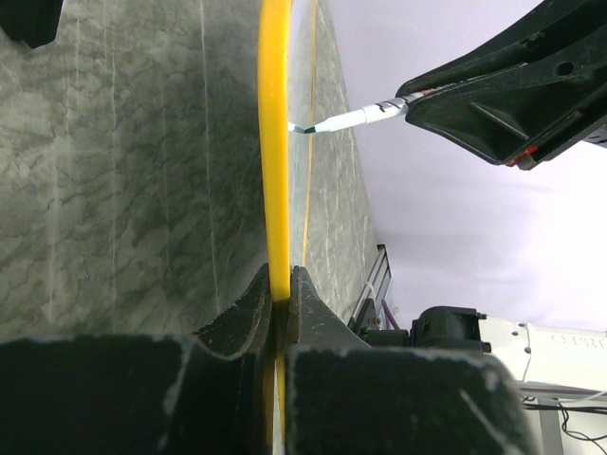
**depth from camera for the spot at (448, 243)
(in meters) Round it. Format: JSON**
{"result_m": 0.71}

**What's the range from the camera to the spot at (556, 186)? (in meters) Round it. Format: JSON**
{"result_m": 0.61}

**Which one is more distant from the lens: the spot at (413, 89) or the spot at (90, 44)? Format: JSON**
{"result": "spot at (413, 89)"}

